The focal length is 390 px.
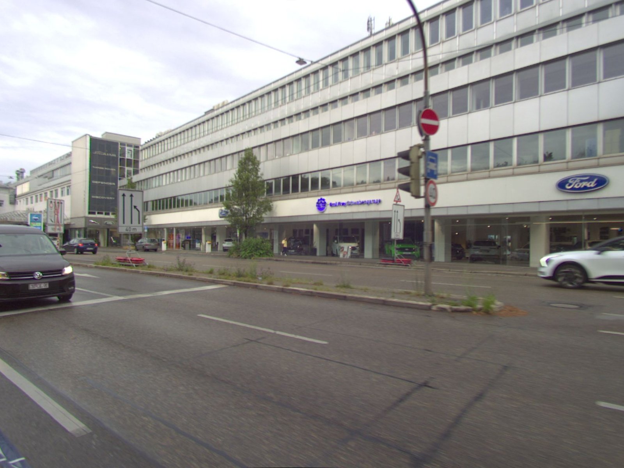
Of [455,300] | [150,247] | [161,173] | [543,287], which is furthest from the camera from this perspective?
[161,173]

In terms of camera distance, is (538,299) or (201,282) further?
(201,282)

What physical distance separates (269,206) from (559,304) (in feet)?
94.6

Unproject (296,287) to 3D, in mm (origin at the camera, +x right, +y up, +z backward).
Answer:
(-435, -1400, -10454)

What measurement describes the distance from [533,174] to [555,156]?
13.1ft

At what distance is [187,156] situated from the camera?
5846 cm

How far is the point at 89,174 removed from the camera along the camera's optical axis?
6590 cm

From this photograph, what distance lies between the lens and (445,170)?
28.4 metres

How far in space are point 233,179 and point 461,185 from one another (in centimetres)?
1977

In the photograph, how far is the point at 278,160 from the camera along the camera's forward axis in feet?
119

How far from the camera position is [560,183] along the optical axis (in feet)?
65.3

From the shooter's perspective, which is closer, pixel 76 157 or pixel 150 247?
pixel 150 247

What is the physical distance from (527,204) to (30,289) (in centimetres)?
2192

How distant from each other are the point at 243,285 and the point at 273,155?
27172 millimetres

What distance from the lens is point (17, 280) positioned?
25.9ft

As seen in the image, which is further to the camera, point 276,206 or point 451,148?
point 276,206

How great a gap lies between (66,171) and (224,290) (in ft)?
258

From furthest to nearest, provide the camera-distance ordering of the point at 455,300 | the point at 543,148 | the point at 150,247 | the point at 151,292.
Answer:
the point at 150,247 > the point at 543,148 > the point at 151,292 > the point at 455,300

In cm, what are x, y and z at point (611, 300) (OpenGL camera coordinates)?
(696, -150, -940)

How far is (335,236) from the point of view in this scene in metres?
43.3

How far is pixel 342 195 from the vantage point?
1193 inches

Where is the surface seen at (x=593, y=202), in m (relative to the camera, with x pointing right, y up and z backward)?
(13.32, 1.43, -19.10)

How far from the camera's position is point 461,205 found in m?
23.6
